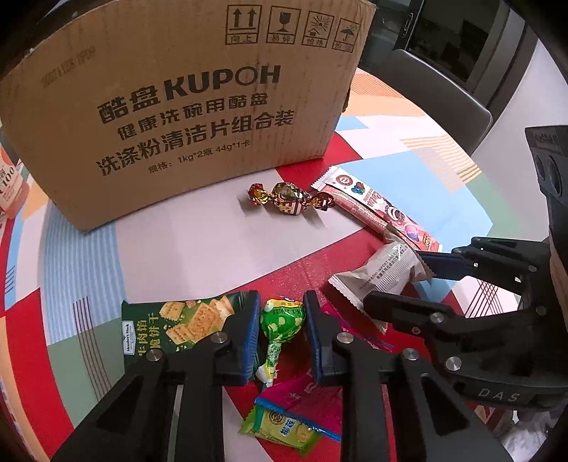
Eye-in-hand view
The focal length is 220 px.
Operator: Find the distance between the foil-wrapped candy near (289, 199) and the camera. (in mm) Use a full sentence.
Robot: The distance between the lens and the foil-wrapped candy near (289, 199) is 150 millimetres.
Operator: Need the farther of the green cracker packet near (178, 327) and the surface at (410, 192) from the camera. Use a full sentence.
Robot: Comparing the surface at (410, 192) and the green cracker packet near (178, 327), the more distant object is the surface at (410, 192).
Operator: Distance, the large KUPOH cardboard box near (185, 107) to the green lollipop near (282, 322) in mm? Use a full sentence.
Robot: The distance from the large KUPOH cardboard box near (185, 107) to the green lollipop near (282, 322) is 126 millimetres.
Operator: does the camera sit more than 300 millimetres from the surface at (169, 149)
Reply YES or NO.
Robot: NO
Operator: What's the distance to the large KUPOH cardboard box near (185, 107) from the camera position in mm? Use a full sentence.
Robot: The camera is separated from the large KUPOH cardboard box near (185, 107) by 95 millimetres.
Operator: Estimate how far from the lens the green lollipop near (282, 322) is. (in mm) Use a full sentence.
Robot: Measured from the camera, the green lollipop near (282, 322) is 104 millimetres away.
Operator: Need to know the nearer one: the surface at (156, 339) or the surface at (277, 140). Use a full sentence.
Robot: Of the surface at (156, 339) and the surface at (277, 140), the shallower in depth is the surface at (156, 339).
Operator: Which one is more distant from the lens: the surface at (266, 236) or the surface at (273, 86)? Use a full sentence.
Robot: Between the surface at (266, 236) and the surface at (273, 86), the object deeper in the scene is the surface at (266, 236).
